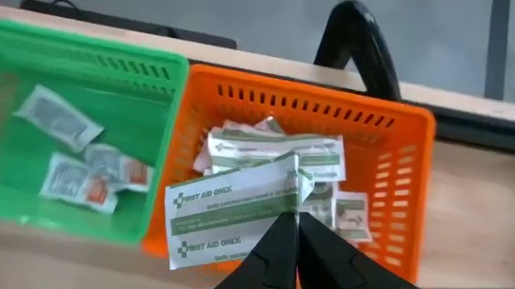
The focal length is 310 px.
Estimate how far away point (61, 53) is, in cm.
19.8
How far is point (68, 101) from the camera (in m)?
0.23
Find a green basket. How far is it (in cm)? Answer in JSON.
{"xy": [118, 80], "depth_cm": 21.7}
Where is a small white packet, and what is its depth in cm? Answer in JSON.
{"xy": [127, 174], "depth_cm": 21.5}
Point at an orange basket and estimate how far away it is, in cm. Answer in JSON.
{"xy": [385, 127], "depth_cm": 20.1}
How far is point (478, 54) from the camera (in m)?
1.18
